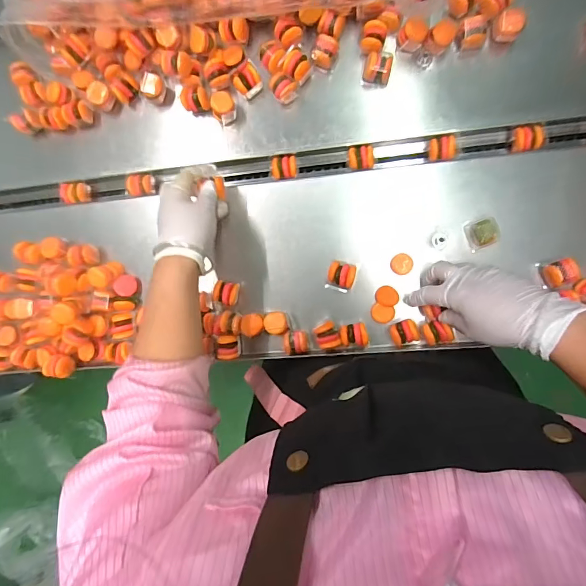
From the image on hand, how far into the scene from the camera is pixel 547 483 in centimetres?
22.8

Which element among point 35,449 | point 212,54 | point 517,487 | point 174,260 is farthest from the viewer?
point 35,449

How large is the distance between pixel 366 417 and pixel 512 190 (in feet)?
1.26

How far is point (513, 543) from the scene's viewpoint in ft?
0.71

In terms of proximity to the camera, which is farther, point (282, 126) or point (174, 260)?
point (282, 126)

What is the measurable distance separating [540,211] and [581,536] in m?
0.39

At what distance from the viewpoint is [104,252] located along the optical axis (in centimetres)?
55.5

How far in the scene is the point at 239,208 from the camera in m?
0.51

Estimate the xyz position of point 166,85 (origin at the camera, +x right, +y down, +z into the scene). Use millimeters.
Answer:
(-174, -284, 531)

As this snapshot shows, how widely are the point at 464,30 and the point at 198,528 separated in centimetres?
57.1

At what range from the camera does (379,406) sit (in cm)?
28.0

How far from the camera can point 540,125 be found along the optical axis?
46.6 cm

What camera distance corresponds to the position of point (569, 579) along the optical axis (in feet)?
0.66

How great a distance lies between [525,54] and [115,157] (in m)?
0.55

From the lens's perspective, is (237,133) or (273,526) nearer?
(273,526)

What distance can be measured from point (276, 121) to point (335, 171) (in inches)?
4.06

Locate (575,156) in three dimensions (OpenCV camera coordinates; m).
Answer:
(0.337, -0.163, 0.465)

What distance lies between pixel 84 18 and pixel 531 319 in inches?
24.49

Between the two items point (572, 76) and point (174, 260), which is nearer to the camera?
point (174, 260)

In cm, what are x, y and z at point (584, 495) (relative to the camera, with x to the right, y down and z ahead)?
(16.2, 11.3, 21.8)

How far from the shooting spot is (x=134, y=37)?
486mm

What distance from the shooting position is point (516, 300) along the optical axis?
0.38 meters

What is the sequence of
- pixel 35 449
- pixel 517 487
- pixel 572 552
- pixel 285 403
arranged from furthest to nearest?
pixel 35 449 > pixel 285 403 > pixel 517 487 > pixel 572 552
